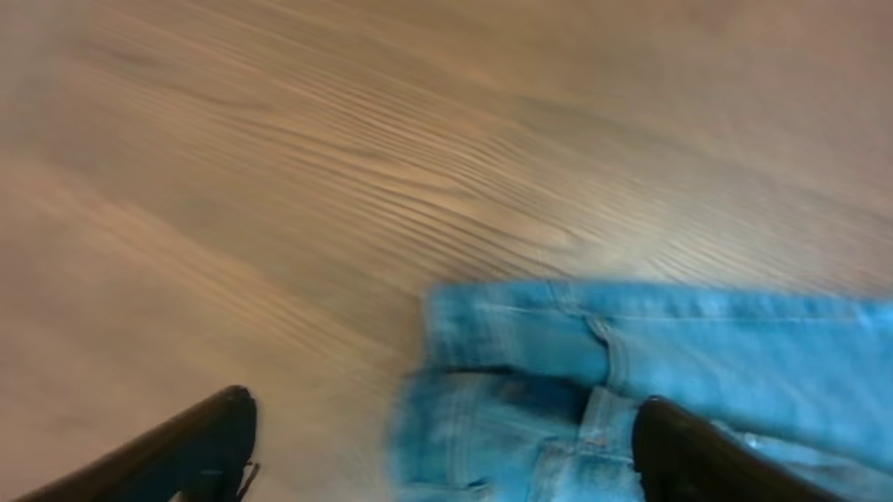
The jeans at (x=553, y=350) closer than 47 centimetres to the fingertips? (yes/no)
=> yes
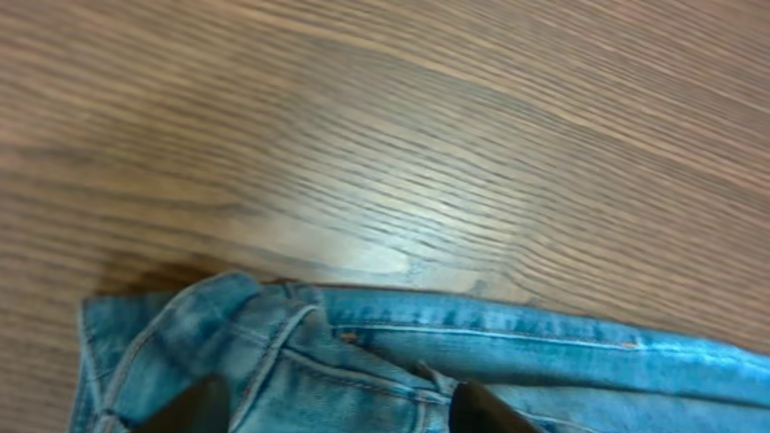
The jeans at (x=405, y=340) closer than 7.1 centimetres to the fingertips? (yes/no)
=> no
